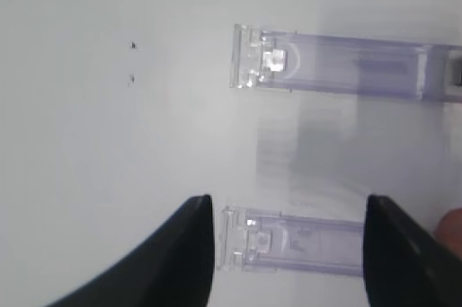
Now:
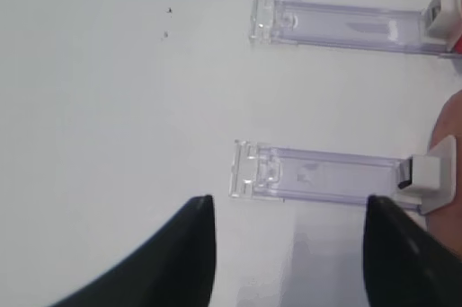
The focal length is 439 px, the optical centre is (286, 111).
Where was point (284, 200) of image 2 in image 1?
[278, 270]
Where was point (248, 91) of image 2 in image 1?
[234, 150]
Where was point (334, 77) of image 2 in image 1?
[335, 133]
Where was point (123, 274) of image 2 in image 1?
on the gripper
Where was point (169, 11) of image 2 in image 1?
[132, 45]
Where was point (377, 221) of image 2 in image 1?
on the gripper
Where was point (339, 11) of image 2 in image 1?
[344, 44]
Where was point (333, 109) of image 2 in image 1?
[332, 172]
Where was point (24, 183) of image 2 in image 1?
[9, 251]
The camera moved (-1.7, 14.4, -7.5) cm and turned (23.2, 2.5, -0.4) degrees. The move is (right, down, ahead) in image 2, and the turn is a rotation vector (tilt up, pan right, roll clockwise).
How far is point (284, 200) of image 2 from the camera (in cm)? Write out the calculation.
Match in image 1: (278, 270)
Lens distortion: small
With the camera's turn undone = (278, 270) rotated by (-23.2, -2.5, 0.4) degrees = (251, 523)
Disparity in y = 523 − 200 = 323 px
Pixels from centre = 523 − 111 = 412 px
Depth = (focal length × move down − pixels from centre × move ahead) / disparity = (439 × 14.4 − 412 × (-7.5)) / 323 = (6321.6 − (-3090)) / 323 = 9411.6 / 323 = 29.1 cm
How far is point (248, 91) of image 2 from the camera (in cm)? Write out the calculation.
Match in image 1: (234, 150)
Lens distortion: small
With the camera's turn undone = (234, 150) rotated by (-23.2, -2.5, 0.4) degrees = (205, 348)
Disparity in y = 348 − 91 = 257 px
Pixels from centre = 348 − 111 = 237 px
Depth = (focal length × move down − pixels from centre × move ahead) / disparity = (439 × 14.4 − 237 × (-7.5)) / 257 = (6321.6 − (-1777.5)) / 257 = 8099.1 / 257 = 31.5 cm
